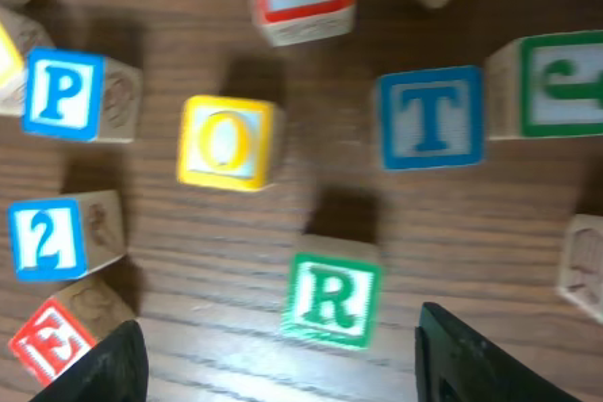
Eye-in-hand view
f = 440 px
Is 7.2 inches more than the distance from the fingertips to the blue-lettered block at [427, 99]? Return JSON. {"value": true}
